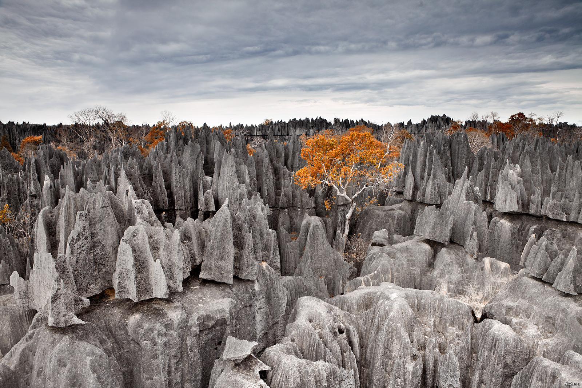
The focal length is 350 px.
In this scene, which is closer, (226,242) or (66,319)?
(66,319)

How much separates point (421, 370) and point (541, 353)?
4151mm

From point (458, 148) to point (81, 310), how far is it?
3689cm

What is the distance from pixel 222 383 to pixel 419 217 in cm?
1746

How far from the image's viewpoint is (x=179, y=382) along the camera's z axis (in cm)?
1020

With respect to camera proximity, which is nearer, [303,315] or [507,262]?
[303,315]

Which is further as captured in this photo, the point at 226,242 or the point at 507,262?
the point at 507,262

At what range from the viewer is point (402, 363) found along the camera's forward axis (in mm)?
11914

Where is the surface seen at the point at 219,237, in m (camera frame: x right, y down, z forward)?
(-2.50, 1.52, 12.23)

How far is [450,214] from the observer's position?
21.6m

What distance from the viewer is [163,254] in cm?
1059

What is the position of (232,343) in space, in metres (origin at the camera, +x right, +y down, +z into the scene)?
(-1.61, 4.08, 9.56)

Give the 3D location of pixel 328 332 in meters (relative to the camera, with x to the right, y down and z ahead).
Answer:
(1.24, 4.61, 11.62)

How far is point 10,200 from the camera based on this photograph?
25.2 meters

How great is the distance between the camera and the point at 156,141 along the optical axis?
60281mm

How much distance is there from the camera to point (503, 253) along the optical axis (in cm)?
2153

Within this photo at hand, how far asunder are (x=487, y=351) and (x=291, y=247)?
13194 millimetres

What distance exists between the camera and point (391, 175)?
34000 millimetres

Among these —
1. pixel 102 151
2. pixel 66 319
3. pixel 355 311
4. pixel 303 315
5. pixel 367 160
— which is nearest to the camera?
pixel 66 319

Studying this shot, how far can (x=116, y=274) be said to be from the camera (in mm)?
10086

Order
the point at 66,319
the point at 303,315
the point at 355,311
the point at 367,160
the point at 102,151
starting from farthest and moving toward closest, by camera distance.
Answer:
the point at 102,151 > the point at 367,160 > the point at 355,311 > the point at 303,315 > the point at 66,319

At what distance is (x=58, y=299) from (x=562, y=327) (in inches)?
636

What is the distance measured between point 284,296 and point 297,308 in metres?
1.36
